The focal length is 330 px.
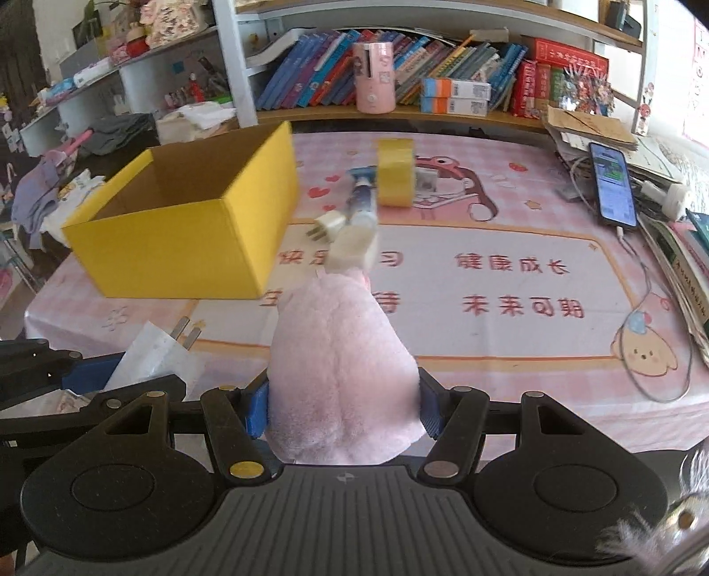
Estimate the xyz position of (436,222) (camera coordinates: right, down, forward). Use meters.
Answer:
(0.116, -0.092, 0.399)

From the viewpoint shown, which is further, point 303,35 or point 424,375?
point 303,35

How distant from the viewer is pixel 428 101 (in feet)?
1.99

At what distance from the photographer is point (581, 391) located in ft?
0.73

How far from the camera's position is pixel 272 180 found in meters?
0.36

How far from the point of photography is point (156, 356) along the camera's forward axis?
5.76 inches

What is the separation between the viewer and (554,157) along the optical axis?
0.55 metres

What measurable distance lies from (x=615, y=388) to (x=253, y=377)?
328 mm

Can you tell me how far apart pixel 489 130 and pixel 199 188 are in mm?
605

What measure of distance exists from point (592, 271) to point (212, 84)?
1.02m

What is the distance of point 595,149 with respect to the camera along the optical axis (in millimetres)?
392

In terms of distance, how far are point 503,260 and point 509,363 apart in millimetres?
138

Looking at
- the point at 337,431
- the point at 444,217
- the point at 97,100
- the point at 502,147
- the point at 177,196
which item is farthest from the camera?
the point at 97,100

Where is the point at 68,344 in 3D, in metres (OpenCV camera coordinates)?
(-0.353, 0.062, 0.311)

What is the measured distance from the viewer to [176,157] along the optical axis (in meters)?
0.43

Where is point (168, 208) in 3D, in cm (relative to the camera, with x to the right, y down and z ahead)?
(-15.2, -7.5, 25.0)

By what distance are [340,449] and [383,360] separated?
0.04m

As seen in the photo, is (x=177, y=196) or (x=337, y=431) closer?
(x=337, y=431)

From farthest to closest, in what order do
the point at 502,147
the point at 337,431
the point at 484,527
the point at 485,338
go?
the point at 502,147, the point at 485,338, the point at 337,431, the point at 484,527

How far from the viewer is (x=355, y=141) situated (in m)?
0.62

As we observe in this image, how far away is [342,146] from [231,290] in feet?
1.36

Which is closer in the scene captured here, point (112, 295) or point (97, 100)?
point (112, 295)

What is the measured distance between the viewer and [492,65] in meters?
0.56
